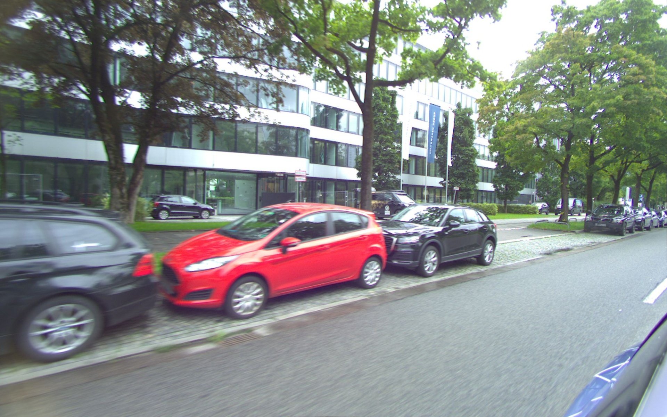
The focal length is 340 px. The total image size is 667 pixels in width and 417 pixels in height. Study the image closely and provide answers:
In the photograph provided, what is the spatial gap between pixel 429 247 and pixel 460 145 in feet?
110

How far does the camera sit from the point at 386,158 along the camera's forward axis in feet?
94.6

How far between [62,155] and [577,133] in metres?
29.9

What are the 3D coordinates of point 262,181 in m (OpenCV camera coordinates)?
(-6.77, -2.22, 35.10)

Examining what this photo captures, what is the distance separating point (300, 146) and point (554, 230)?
1971 cm

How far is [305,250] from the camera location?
5.14 m

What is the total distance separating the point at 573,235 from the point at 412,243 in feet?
49.5

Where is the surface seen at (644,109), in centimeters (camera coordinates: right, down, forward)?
(1629, -474, 1783)

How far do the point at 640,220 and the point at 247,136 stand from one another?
91.8 ft

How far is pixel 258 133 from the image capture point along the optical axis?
25158 mm

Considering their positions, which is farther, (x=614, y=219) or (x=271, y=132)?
(x=271, y=132)

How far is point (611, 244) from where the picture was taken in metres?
13.9

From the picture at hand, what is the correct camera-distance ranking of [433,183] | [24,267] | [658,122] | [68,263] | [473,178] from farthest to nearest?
[433,183], [473,178], [658,122], [68,263], [24,267]

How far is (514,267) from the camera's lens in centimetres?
845

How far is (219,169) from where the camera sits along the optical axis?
25.5 meters

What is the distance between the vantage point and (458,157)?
40.0m

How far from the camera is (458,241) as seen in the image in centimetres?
785

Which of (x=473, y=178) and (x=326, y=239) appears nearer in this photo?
(x=326, y=239)

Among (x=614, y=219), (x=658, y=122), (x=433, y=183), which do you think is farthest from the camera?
(x=433, y=183)

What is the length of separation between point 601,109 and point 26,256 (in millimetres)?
27489

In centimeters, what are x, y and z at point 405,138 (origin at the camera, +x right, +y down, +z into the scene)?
(632, -524, 2836)

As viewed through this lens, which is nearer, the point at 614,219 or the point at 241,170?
the point at 614,219

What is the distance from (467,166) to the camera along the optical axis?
3735cm
